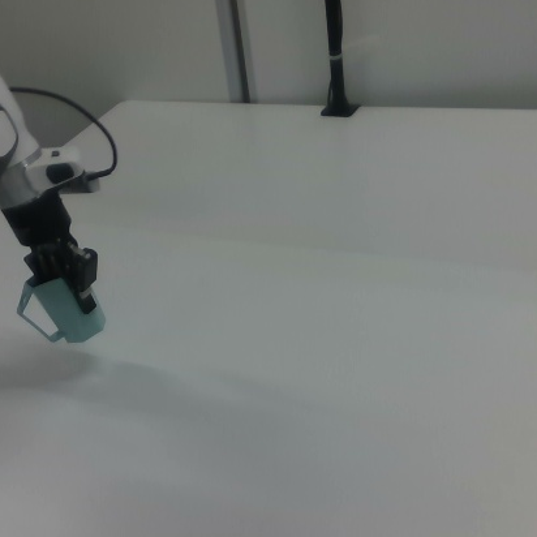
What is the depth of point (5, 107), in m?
0.95
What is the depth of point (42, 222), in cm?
100.4
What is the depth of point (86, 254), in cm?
102.2
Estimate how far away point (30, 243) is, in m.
1.02
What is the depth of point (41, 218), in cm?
100.2
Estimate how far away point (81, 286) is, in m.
1.06
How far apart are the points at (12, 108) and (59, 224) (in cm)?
15.5
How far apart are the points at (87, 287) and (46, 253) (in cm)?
7.3
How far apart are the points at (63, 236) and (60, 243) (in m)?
0.009
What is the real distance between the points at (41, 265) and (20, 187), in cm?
15.1
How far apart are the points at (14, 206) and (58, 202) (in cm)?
5.5
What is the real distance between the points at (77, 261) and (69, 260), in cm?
2.3
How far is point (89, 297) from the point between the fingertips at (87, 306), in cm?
2.6
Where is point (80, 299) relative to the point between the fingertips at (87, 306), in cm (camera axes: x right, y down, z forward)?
-0.7, -1.1, -2.3
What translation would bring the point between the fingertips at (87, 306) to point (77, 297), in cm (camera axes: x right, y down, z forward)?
-1.1, -1.3, -2.0
